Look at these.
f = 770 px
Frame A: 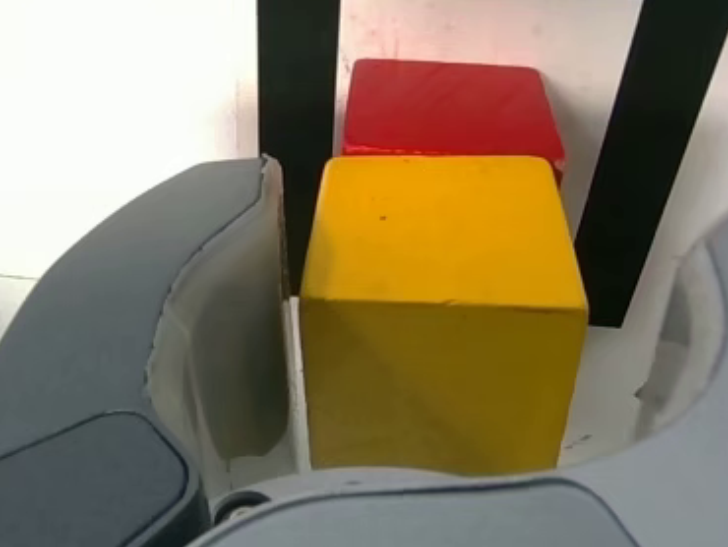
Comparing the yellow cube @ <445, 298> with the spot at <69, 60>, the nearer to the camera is the yellow cube @ <445, 298>.
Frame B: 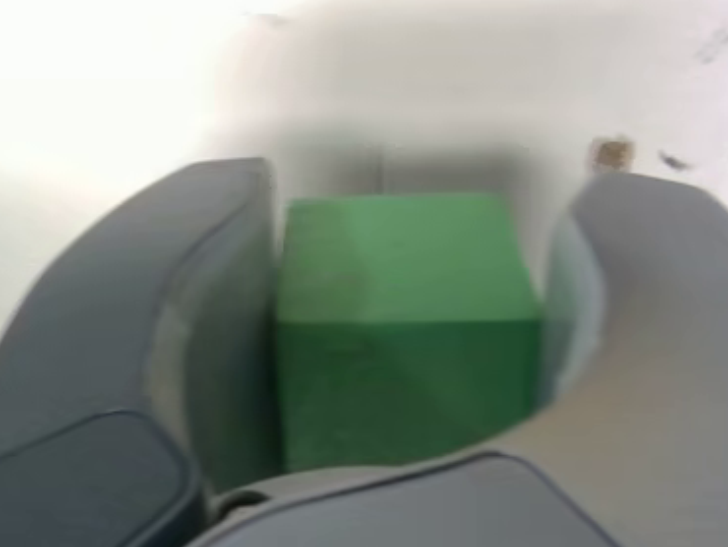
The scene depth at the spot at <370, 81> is 20.3 centimeters.
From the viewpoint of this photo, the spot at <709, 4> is 19.7 centimeters away.
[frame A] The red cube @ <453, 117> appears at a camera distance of 15.1 centimeters.
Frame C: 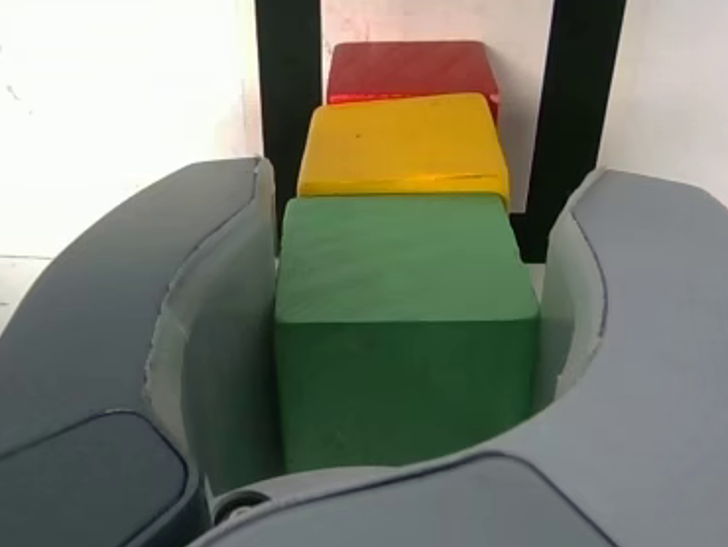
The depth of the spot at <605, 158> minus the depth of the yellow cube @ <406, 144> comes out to 7.3 centimeters.
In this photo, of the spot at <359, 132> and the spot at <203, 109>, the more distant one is the spot at <203, 109>.
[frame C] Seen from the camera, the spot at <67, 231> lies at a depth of 24.8 centimeters.
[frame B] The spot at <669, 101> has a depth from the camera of 21.0 centimeters.
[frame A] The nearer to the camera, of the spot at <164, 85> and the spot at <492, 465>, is the spot at <492, 465>.
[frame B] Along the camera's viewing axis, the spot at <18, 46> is 19.2 centimeters out.
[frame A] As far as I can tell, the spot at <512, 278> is 11.6 centimeters from the camera.
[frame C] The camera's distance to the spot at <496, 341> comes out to 11.4 centimeters.
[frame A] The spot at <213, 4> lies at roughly 16.3 centimeters from the camera.
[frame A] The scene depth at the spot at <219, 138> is 18.4 centimeters.
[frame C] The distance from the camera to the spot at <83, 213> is 24.4 centimeters.
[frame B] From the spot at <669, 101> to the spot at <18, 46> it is 17.3 centimeters.
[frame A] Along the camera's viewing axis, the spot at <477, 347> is 11.6 centimeters out.
